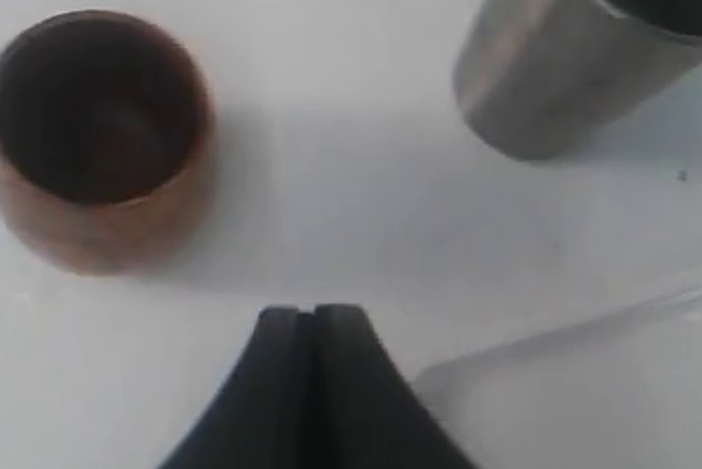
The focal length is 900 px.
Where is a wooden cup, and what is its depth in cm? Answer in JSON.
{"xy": [98, 100], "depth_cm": 33.5}
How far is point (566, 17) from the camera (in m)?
0.289
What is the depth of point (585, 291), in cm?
36.1
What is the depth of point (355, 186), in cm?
36.8
